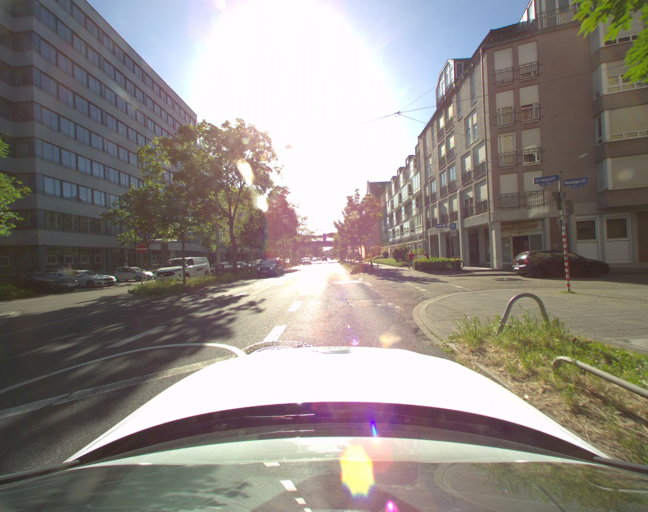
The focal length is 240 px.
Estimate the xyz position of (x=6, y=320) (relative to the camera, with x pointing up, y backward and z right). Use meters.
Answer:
(-2.10, -7.88, -10.46)

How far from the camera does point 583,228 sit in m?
15.5

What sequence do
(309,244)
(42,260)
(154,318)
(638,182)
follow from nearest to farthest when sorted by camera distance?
(154,318)
(638,182)
(42,260)
(309,244)

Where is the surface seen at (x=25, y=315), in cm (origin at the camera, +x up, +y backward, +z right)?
(-211, -850, -1063)

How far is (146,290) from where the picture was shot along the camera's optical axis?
12424mm

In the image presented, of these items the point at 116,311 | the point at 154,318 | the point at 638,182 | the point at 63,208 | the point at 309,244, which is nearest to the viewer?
the point at 154,318

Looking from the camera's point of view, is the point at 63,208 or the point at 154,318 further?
the point at 63,208

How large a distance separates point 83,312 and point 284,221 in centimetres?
3532

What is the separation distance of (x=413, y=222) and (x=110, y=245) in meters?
43.4

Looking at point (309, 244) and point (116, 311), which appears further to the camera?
point (309, 244)

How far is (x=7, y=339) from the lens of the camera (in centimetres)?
550

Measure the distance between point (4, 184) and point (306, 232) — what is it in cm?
5386

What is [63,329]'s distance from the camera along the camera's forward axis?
20.1 feet

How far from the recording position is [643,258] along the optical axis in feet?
47.8

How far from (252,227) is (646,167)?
31.1 metres

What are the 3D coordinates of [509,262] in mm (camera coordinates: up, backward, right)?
(-572, -18493, 13772)

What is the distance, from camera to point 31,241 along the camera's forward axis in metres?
25.4

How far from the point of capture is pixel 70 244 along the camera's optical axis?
28.4 m

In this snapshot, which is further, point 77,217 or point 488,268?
point 77,217

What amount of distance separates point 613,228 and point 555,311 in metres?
16.3

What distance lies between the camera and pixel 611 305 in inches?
224

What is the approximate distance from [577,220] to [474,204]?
232 inches

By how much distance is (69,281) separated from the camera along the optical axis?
683 inches
